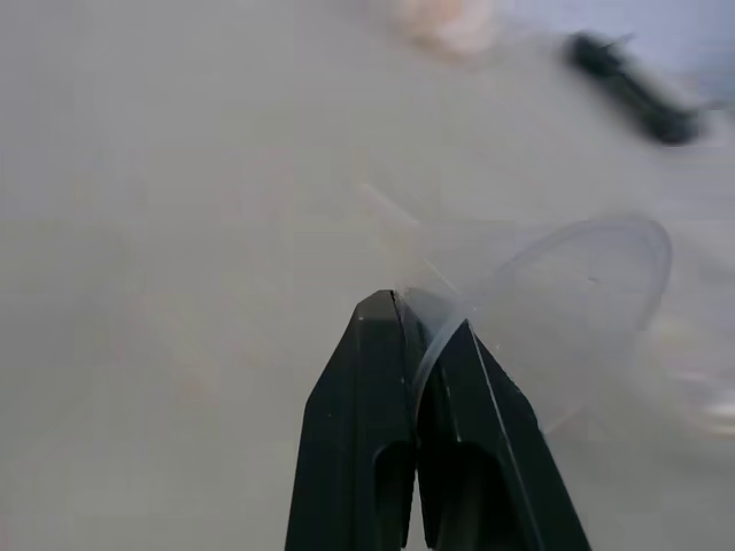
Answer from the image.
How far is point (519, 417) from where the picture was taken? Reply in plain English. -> Seen from the camera, point (519, 417) lies at a depth of 61 millimeters.
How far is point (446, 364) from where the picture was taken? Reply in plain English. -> Seen from the camera, point (446, 364) lies at a depth of 66 millimeters.
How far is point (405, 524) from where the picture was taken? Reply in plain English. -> Seen from the camera, point (405, 524) lies at a depth of 63 millimeters.
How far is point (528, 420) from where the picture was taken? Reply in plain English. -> Seen from the camera, point (528, 420) lies at a depth of 61 millimeters.
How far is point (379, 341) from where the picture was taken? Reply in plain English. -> Seen from the camera, point (379, 341) lies at a depth of 70 millimeters.
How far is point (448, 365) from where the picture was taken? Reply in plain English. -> Seen from the camera, point (448, 365) lies at a depth of 65 millimeters.
